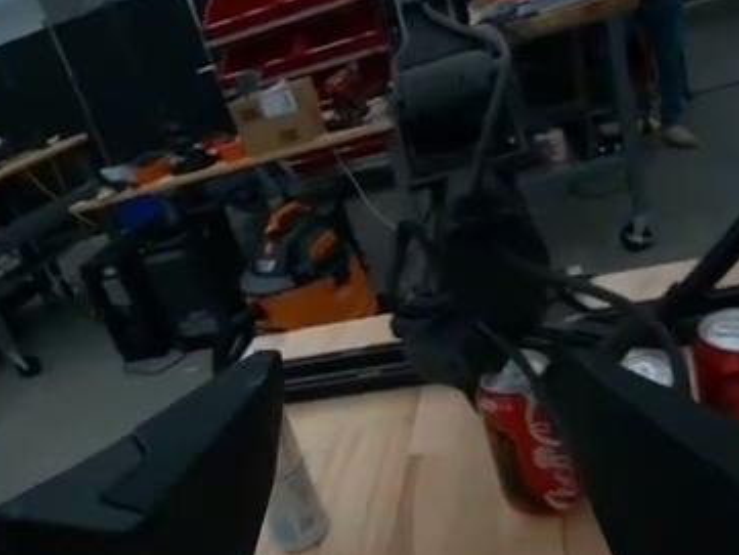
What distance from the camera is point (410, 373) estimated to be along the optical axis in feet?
2.42

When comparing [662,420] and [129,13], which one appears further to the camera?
[129,13]

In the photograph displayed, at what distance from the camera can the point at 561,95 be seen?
3.27 meters

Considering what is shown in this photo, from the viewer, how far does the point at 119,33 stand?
4.55 metres

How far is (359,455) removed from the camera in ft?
2.16

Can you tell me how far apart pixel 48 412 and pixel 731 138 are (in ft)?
11.62

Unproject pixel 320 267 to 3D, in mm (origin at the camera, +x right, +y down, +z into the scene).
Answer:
(-170, -36, 2315)

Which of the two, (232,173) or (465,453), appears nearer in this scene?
(465,453)

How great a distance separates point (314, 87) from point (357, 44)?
2.434ft

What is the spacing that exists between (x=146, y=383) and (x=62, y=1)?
341.2 cm

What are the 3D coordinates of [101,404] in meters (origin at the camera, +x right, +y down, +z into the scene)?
(-1.159, 0.548, 2.866)

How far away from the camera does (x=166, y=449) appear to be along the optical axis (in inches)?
2.77

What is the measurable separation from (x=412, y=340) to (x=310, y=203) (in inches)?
85.89

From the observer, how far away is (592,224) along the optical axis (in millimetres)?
2989

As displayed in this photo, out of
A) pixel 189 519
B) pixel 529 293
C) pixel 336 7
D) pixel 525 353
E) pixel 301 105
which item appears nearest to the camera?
pixel 189 519

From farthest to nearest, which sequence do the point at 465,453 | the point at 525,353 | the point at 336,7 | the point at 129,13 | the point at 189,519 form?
the point at 129,13 → the point at 336,7 → the point at 465,453 → the point at 525,353 → the point at 189,519

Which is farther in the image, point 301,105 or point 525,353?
point 301,105

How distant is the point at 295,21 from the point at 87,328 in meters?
2.06

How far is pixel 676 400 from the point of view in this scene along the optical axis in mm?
86

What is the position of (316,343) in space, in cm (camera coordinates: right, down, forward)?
(-7.0, 8.6, 88.2)

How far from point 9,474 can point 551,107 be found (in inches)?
114.39

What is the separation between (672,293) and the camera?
2.134 ft

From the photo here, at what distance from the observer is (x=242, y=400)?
0.276 feet
